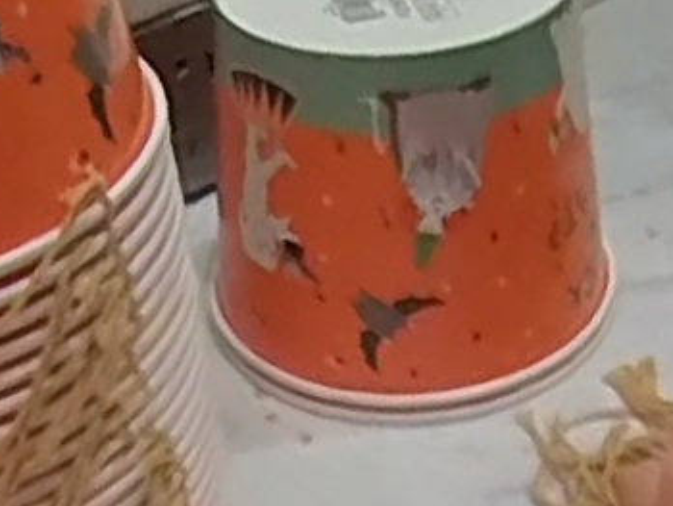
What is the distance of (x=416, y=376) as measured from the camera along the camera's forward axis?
49.3cm

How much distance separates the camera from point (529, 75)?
45.2 centimetres

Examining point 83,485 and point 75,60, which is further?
point 83,485

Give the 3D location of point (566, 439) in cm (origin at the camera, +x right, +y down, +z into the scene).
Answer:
(8.2, 6.6, 48.4)

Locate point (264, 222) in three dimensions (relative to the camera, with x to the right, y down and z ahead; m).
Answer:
(-0.026, -0.011, 0.495)

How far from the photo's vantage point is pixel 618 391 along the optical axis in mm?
507

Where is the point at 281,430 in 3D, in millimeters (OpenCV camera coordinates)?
(-20, 66, 504)

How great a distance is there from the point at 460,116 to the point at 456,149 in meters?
0.012

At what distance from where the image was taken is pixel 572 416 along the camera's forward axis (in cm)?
49.5

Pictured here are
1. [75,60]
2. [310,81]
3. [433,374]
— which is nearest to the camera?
[75,60]

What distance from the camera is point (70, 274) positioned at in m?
0.348

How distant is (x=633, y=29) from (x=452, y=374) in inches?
12.53

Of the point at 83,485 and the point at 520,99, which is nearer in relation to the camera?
the point at 83,485

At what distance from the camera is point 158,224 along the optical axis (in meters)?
0.389

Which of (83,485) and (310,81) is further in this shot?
(310,81)

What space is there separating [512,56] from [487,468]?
0.145 meters

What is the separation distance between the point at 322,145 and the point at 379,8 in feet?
0.204

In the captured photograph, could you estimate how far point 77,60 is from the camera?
0.343m

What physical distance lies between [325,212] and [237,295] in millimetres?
67

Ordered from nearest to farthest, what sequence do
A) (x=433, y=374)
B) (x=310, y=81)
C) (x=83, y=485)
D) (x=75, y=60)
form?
(x=75, y=60) → (x=83, y=485) → (x=310, y=81) → (x=433, y=374)

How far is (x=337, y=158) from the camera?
45.9 centimetres

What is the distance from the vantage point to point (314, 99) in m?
0.450
